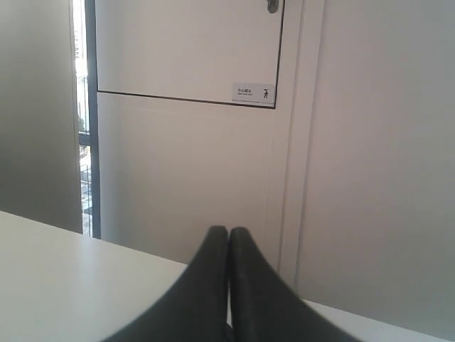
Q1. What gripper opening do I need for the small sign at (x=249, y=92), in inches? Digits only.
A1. 2.6

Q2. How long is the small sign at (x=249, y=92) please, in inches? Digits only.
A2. 6.0

